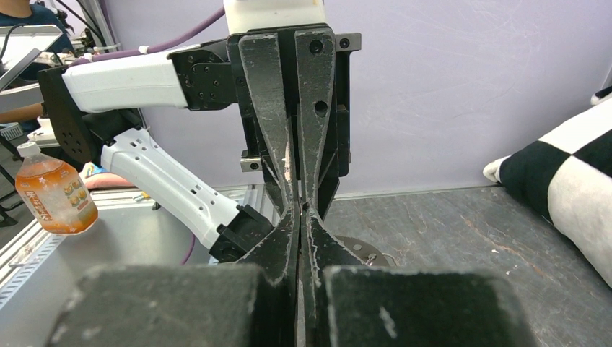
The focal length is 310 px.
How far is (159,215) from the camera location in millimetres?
702

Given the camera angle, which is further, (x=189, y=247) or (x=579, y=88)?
(x=579, y=88)

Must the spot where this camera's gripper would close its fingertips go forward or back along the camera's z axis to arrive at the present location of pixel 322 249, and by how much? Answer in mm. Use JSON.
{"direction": "back", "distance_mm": 61}

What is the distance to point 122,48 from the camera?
0.603 metres

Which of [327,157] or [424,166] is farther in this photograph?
[424,166]

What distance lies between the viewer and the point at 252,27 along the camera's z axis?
182 mm

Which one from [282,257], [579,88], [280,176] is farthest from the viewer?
[579,88]

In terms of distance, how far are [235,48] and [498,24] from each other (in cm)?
62.0

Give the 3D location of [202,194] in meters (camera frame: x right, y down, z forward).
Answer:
(-0.142, 0.028, 0.434)

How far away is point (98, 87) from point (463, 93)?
0.658m

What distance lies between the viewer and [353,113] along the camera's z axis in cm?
68.6

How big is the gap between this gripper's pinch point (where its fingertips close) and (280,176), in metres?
0.024

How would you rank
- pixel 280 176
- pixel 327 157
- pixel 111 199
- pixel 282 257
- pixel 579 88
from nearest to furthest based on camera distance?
pixel 282 257 < pixel 280 176 < pixel 327 157 < pixel 579 88 < pixel 111 199

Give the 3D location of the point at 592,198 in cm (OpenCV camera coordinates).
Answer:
(41.3, 3.4, 44.3)

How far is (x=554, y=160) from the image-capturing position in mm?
515

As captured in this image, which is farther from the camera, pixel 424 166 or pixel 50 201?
pixel 424 166

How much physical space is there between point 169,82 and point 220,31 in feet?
1.099

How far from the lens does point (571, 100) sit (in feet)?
2.212

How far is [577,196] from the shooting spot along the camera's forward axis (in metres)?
0.466

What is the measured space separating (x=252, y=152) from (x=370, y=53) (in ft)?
1.578

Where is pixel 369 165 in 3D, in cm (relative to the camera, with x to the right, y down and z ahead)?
(15.7, -2.1, 75.9)

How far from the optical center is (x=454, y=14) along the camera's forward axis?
1.899 feet

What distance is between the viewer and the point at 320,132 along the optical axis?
0.552 feet

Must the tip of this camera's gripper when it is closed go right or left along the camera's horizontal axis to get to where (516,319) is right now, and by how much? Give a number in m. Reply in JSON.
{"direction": "right", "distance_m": 0.022}

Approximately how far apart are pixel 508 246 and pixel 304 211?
56.5 cm

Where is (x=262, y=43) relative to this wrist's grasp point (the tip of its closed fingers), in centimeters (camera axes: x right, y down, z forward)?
(-2.1, -8.7, 1.7)

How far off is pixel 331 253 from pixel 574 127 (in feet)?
2.109
